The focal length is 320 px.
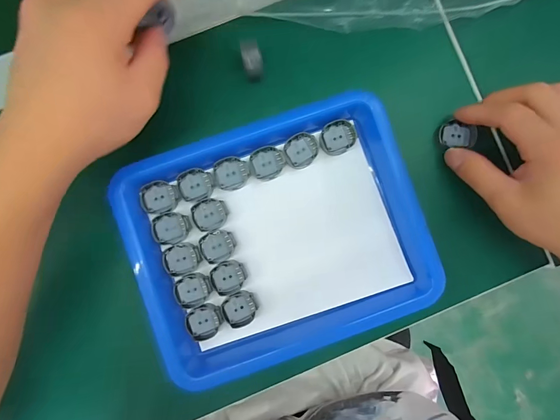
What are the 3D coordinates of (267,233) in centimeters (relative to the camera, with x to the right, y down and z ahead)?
(-1.1, 2.0, 25.9)

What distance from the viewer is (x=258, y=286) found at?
0.843 ft

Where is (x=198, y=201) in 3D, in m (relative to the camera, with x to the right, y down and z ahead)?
(-0.065, -0.007, 0.251)

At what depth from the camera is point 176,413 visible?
256 mm

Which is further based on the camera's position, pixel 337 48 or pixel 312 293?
pixel 337 48

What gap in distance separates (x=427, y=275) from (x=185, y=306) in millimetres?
191

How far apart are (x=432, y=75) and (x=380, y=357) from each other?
0.29 meters

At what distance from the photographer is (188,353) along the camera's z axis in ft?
0.80

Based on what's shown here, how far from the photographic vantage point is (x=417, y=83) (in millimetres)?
310

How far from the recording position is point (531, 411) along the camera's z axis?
100.8 centimetres

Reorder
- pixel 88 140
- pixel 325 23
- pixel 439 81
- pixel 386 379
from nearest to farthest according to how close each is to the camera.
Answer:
pixel 88 140
pixel 325 23
pixel 439 81
pixel 386 379

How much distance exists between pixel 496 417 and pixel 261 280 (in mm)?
1139

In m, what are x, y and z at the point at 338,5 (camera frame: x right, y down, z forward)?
(0.049, -0.170, 0.265)

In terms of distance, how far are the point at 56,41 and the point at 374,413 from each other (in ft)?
1.08

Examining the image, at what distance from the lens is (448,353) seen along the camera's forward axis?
0.95m

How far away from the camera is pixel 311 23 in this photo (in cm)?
26.3

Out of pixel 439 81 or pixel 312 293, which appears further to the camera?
pixel 439 81

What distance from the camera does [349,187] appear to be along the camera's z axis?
0.26 meters

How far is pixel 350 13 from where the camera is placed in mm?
263

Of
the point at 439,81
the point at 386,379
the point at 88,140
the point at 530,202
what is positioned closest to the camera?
the point at 88,140

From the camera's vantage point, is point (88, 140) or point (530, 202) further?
point (530, 202)

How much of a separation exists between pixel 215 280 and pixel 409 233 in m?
0.16

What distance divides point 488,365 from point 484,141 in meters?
1.01
